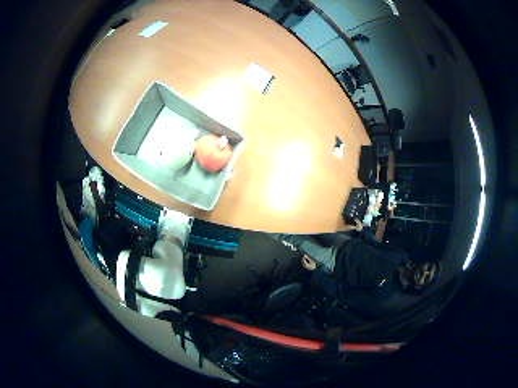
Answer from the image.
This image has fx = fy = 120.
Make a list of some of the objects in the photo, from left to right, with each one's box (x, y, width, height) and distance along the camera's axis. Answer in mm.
- red apple: [194, 134, 39, 39]; 349 mm
- white paper card: [244, 63, 30, 31]; 537 mm
- white paper card: [332, 142, 13, 16]; 928 mm
- office chair: [337, 65, 35, 30]; 2018 mm
- black box: [342, 188, 27, 37]; 1024 mm
- black box: [358, 146, 19, 40]; 1120 mm

